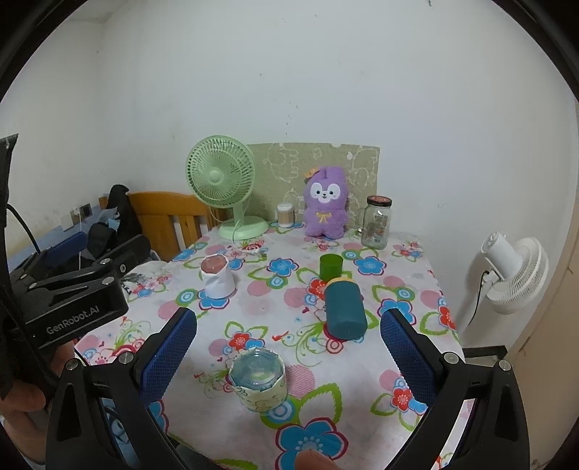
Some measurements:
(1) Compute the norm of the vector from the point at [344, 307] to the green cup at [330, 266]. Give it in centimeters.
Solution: 13.8 cm.
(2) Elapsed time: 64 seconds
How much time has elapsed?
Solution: 64 seconds have elapsed.
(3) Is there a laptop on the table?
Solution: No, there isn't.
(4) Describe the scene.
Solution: A table with a colorful floral covering stands against a pale wall, holding several containers, a plush toy and a fan. A wooden chair is on the left, and another fan is at the right. Black gripper parts with blue pads reach in from the lower edges of the view.
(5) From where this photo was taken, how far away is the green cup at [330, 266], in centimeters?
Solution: 45.6 cm.
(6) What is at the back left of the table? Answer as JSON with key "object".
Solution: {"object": "green fan"}
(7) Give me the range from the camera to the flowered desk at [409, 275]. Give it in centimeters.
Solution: 47.6 cm.
